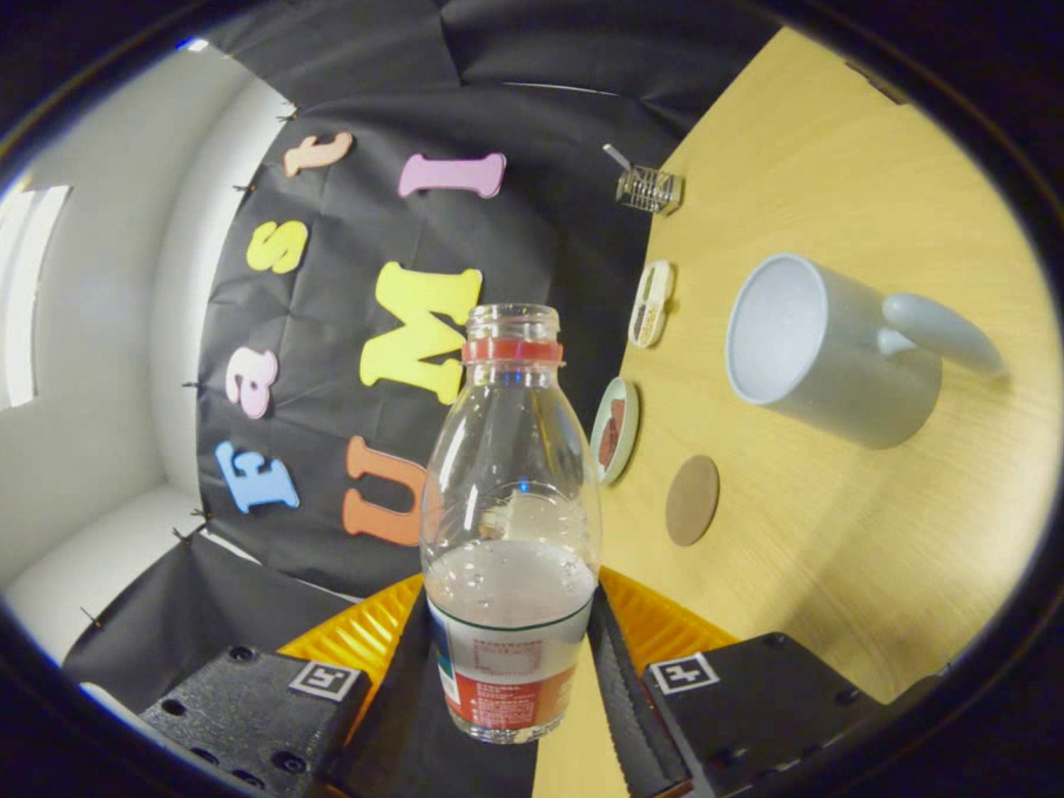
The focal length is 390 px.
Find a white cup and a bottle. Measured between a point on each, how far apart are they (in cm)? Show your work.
White cup: at (814, 310), depth ≈ 12.8 cm
Bottle: at (511, 522), depth ≈ 9.7 cm
Offset across the image ≈ 16.7 cm
Depth offset = 12.8 − 9.7 = 3.1 cm
Distance = √(offset across the image² + depth offset²) = √(16.7² + 3.1²) = 17.0 cm
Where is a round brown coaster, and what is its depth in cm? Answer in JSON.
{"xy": [694, 487], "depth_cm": 39.7}
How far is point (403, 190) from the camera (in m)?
0.84
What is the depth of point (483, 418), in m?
0.10
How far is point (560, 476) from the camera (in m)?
0.10
